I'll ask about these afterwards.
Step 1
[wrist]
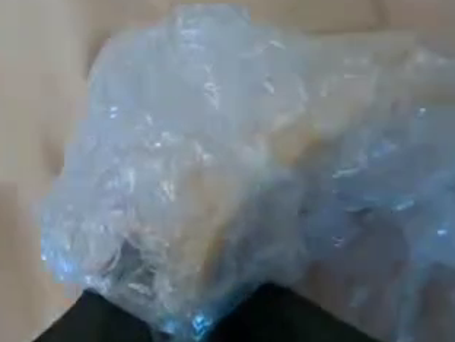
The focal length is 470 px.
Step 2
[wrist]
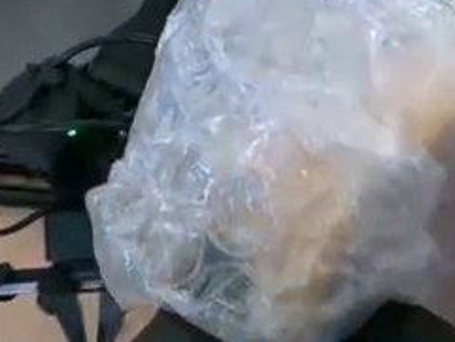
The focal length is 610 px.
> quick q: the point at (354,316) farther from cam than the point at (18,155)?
no
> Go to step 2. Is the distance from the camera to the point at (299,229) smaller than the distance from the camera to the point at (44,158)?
yes
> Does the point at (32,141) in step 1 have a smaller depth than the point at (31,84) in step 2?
yes
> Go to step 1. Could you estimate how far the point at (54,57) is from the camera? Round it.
21 cm
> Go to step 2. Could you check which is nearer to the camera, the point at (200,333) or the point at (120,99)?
the point at (200,333)
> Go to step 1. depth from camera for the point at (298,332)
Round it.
6 cm
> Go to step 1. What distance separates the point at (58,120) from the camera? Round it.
20 cm
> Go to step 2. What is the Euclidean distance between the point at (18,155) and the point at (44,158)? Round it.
2 cm
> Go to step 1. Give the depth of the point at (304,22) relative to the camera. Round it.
22 cm
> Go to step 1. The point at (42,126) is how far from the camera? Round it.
20 cm
